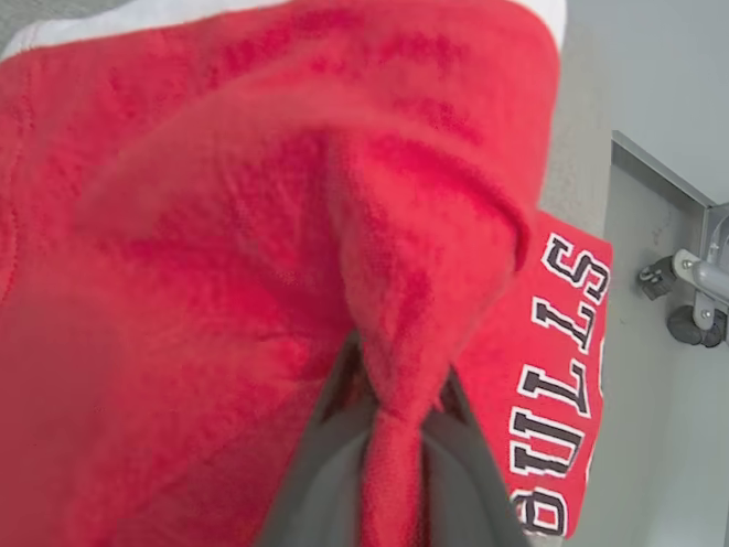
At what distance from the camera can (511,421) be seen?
22.4 cm

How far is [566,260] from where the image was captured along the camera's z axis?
0.261 meters

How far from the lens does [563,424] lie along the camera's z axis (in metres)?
0.239

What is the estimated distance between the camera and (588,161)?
322 millimetres

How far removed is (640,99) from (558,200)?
0.554m

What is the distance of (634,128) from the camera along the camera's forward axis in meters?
0.789

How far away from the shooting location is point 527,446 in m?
0.227

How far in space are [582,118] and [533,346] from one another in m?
0.169

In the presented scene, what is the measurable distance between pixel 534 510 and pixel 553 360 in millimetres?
66

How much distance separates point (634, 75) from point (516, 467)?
0.651m

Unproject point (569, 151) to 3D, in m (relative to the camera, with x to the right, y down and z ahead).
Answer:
(0.118, -0.071, 0.312)

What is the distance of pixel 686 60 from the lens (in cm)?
65.4

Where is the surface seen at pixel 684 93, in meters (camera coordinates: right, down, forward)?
(0.419, -0.238, 0.701)

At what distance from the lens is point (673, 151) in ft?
2.671

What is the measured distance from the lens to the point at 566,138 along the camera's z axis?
314 millimetres

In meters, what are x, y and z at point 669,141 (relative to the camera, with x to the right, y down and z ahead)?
(0.456, -0.198, 0.798)
